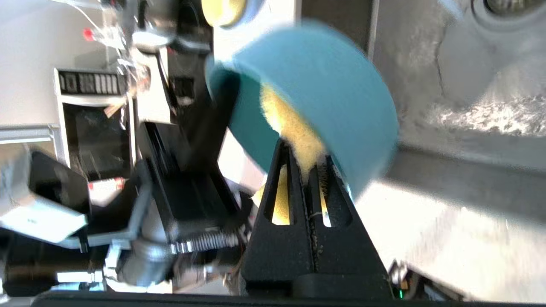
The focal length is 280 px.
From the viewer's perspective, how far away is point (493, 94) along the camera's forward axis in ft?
1.390

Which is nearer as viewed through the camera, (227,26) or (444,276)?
(444,276)

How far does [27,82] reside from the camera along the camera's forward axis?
129.3 centimetres

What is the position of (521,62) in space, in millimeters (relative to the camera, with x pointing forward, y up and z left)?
(396, 137, -364)

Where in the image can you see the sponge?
(294, 128)

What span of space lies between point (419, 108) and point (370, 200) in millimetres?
237

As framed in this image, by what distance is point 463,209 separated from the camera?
0.298 meters

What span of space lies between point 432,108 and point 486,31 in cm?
13.7

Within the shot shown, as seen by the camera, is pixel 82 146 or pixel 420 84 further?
pixel 82 146

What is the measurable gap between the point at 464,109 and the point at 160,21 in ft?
2.487

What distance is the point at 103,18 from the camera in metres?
1.374

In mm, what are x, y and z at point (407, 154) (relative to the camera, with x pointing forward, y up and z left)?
(510, 1, -251)

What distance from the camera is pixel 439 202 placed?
31.7 cm

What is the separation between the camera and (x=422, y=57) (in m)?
0.498

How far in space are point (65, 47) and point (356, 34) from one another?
144.8 cm

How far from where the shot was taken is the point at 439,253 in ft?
1.056

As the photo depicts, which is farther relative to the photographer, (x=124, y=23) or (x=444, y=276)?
(x=124, y=23)

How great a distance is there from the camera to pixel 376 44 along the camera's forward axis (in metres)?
0.564

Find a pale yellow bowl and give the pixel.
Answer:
(222, 8)
